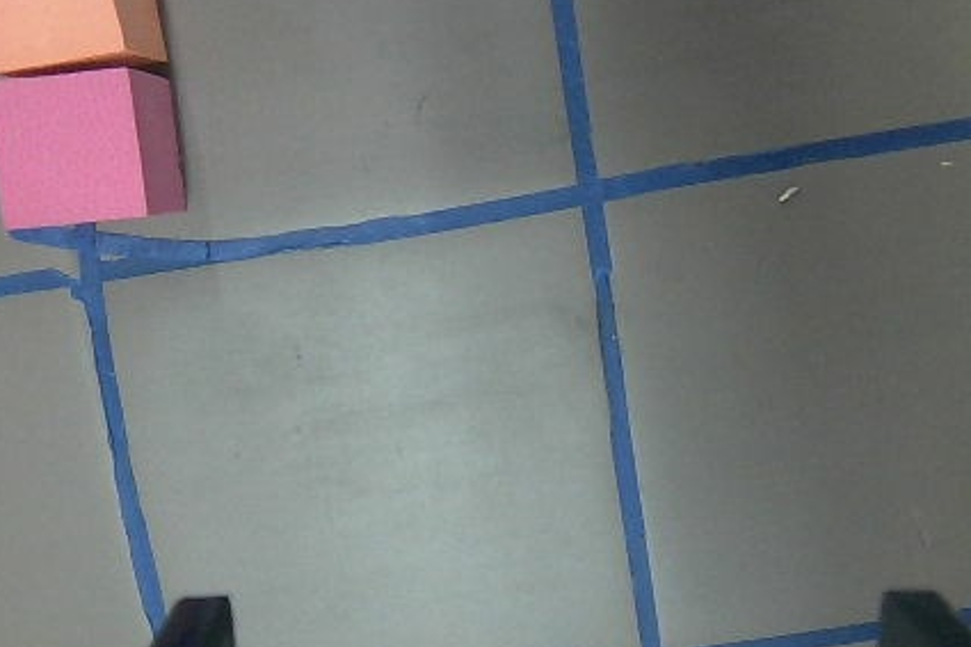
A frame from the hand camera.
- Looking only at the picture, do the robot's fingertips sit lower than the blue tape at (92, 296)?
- Yes.
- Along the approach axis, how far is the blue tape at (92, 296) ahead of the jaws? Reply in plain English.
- The blue tape at (92, 296): 34.5 centimetres.
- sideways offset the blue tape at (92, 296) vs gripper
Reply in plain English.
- My estimate is 20.2 centimetres to the left.
